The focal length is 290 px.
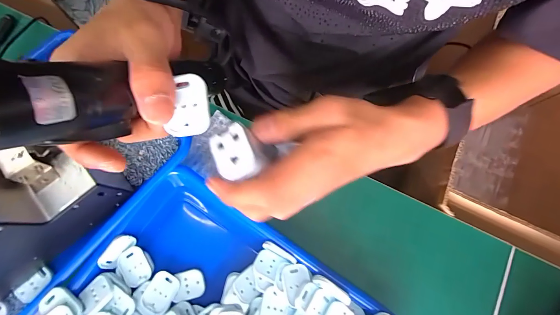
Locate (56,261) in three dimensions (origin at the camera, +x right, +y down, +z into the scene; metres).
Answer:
(-0.251, 0.116, 0.315)

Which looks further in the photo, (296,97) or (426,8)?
(296,97)

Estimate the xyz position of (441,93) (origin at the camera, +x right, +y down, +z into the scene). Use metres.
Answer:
(0.136, -0.054, 0.243)

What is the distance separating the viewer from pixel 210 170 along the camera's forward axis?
0.354 metres

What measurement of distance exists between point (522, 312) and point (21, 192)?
538 mm

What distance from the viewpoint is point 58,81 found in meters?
0.132

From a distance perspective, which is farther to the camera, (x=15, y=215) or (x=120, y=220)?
(x=120, y=220)

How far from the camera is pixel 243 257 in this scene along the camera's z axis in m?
0.332

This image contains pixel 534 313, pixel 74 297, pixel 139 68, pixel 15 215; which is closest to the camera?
pixel 139 68

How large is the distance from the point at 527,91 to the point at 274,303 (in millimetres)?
309

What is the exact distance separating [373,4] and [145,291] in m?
0.348

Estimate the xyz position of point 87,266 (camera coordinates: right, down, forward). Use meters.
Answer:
(-0.207, 0.117, 0.302)

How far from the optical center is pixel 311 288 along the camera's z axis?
0.984 feet

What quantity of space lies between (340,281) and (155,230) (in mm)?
218

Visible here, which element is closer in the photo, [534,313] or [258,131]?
[258,131]

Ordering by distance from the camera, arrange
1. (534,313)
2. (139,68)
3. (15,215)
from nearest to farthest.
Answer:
(139,68), (15,215), (534,313)

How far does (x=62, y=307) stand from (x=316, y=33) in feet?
1.205

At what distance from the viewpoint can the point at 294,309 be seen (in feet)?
0.978

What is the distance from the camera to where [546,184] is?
658mm

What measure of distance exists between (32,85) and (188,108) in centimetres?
7.9

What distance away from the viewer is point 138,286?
31.2 cm

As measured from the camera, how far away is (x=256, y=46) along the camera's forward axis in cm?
31.7

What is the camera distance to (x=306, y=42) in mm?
287
